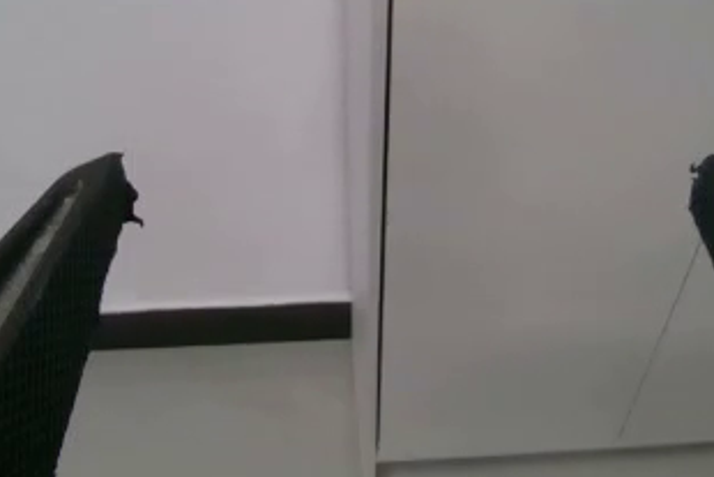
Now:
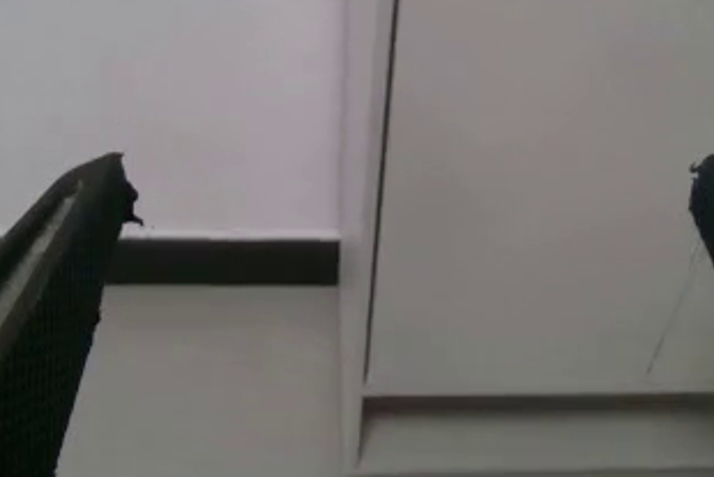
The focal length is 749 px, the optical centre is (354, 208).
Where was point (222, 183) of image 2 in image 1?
[243, 260]
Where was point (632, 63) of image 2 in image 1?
[584, 216]
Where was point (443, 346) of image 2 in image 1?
[442, 420]
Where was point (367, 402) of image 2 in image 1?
[380, 450]
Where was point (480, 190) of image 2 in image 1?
[465, 310]
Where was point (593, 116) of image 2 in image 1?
[555, 254]
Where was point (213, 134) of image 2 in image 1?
[233, 222]
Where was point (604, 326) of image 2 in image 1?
[579, 397]
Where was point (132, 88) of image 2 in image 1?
[161, 190]
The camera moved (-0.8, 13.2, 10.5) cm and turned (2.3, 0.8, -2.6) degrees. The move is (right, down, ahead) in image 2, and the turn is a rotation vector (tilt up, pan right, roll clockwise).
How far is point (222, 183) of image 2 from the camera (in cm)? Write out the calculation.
Match in image 1: (243, 260)
Lens distortion: small
With the camera's turn undone = (243, 260) rotated by (-2.3, -0.8, 2.6) degrees = (229, 285)
Disparity in y = 285 - 183 = 102 px
Pixels from centre = 285 - 208 = 77 px
Depth = (focal length * move down - pixels from centre * move ahead) / disparity = (749 * 13.2 - 77 * 10.5) / 102 = (9886.8 - 808.5) / 102 = 9078.3 / 102 = 89.0 cm
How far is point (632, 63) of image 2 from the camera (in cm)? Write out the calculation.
Match in image 1: (584, 216)
Lens distortion: small
With the camera's turn undone = (584, 216) rotated by (-2.3, -0.8, 2.6) degrees = (572, 256)
Disparity in y = 256 - 63 = 193 px
Pixels from centre = 256 - 208 = 48 px
Depth = (focal length * move down - pixels from centre * move ahead) / disparity = (749 * 13.2 - 48 * 10.5) / 193 = (9886.8 - 504) / 193 = 9382.8 / 193 = 48.6 cm
